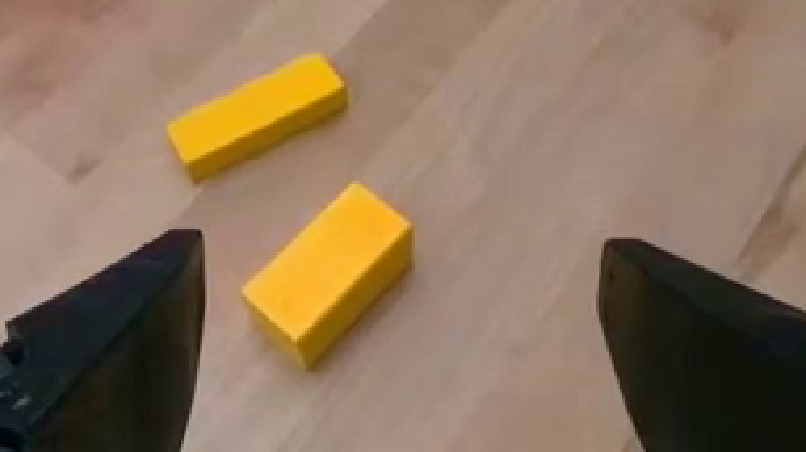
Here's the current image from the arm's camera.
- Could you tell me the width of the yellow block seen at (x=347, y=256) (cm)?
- 3.5 cm
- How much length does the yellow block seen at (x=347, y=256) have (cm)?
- 6.2 cm
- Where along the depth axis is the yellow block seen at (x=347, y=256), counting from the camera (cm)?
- 30.3 cm
